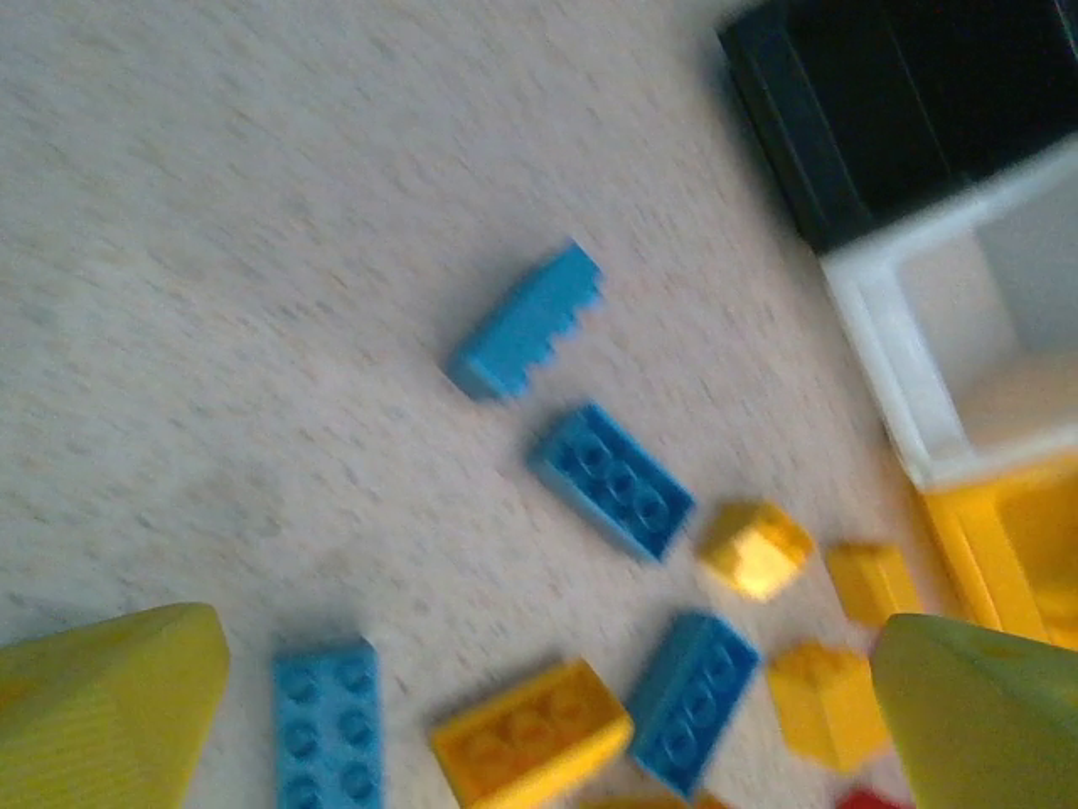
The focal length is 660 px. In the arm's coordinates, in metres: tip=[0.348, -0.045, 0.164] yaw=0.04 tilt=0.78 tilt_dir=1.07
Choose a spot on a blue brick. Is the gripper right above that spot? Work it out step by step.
Blue brick: pixel (590, 462)
Where the gripper would land: (352, 571)
Gap right in the picture ≈ 0.086 m
Gap up in the picture ≈ 0.041 m
Picture right, in the arm's axes = (cos(yaw), sin(yaw)) = (cos(0.04), sin(0.04)) = (0.999, 0.040)
Picture up, in the arm's axes = (-sin(yaw), cos(yaw)) = (-0.040, 0.999)
Move = gap right × picture right + gap up × picture up = 0.086 × (0.999, 0.040) + 0.041 × (-0.040, 0.999) = (0.084, 0.044) m
New position = tip + move = (0.348, -0.045) + (0.084, 0.044) = (0.432, -0.001) m
Distance to move = √(0.084² + 0.044²) = 0.095 m
Lined up (within 0.02 m)? 0.095 ≥ 0.02, so no
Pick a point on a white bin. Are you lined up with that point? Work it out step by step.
White bin: pixel (955, 299)
Where the gripper would land: (352, 571)
Gap right in the picture ≈ 0.339 m
Gap up in the picture ≈ 0.149 m
Picture right, in the arm's axes = (cos(yaw), sin(yaw)) = (cos(0.04), sin(0.04)) = (0.999, 0.040)
Picture up, in the arm's axes = (-sin(yaw), cos(yaw)) = (-0.040, 0.999)
Move = gap right × picture right + gap up × picture up = 0.339 × (0.999, 0.040) + 0.149 × (-0.040, 0.999) = (0.333, 0.162) m
New position = tip + move = (0.348, -0.045) + (0.333, 0.162) = (0.681, 0.117) m
Distance to move = √(0.333² + 0.162²) = 0.370 m
Lined up (within 0.02 m)? 0.370 ≥ 0.02, so no
